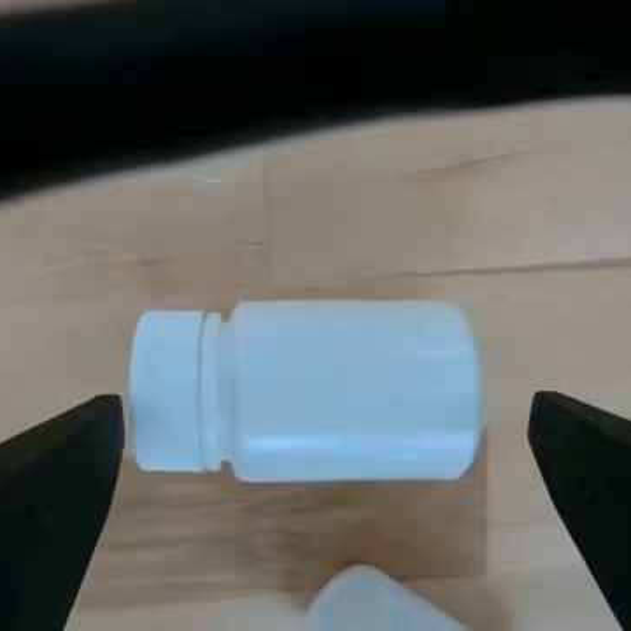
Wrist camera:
**Along the direction of approach, how far does the white pill bottle at (304, 389) lie ahead of the tips? Measure in centimeters.**
0.5

**How far should you strafe to line up with the white pill bottle at (304, 389)? Measure in centimeters. Use signs: + is right.**
-0.6

**How far above or below the gripper's pointing line does the white pill bottle at (304, 389) sit in the in-hand camera? Measure in centimeters. Positive means up.**
0.4

